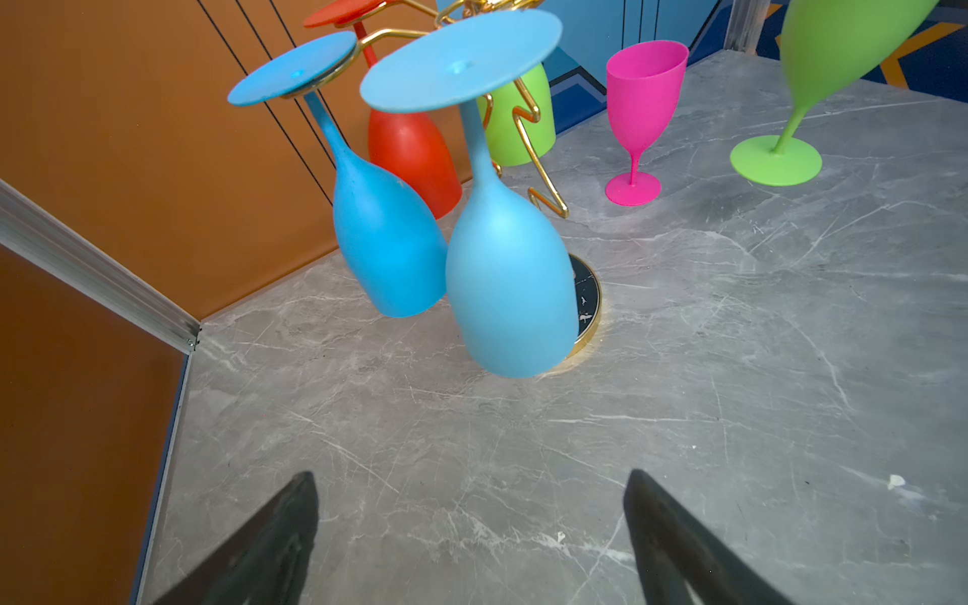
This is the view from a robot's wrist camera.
Give the up/down error between the gripper's forward axis and the green goblet, measured in the wrist camera view. (Unit: m) No need to be exact.
Answer: up 0.13
How far across, left or right, is the green goblet from the jaws? (Unit: m) No need to be exact.
Answer: right 0.26
